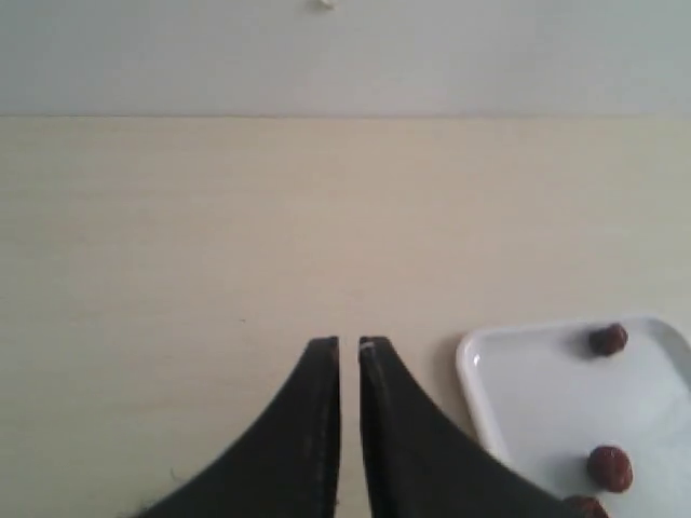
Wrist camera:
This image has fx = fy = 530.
For the point at 510,253 versus the point at 54,324, the deeper object is the point at 510,253.
Measured in 3D, the distance from the point at 673,371 to the point at 351,239 is 10 inches.
The camera is separated from the point at 297,346 by 15 inches.
